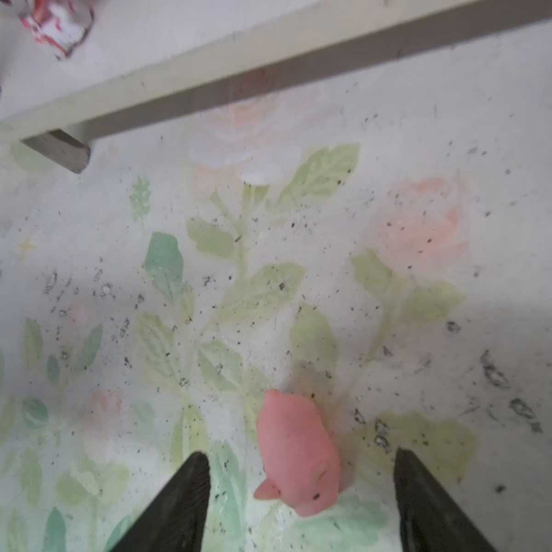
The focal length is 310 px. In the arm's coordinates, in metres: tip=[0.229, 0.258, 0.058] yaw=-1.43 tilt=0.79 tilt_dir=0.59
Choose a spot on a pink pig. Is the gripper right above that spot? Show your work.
Pink pig: pixel (298, 451)
Going straight down, the gripper lands at: (336, 440)
Offset right in the image ≈ -0.011 m
Offset up in the image ≈ -0.002 m
Image right, in the arm's axes = (cos(yaw), sin(yaw)) = (cos(-1.43), sin(-1.43)) = (0.140, -0.990)
Image up, in the arm's axes = (-sin(yaw), cos(yaw)) = (0.990, 0.140)
Move = offset right · image right + offset up · image up = -0.011 · (0.140, -0.990) + (-0.002) · (0.990, 0.140) = (-0.004, 0.011) m
Goal = tip + move = (0.229, 0.258) + (-0.004, 0.011) = (0.225, 0.269) m
Distance to move = √((-0.004)² + 0.011²) = 0.012 m
Lined up (within 0.02 m)? 0.012 < 0.02, so yes
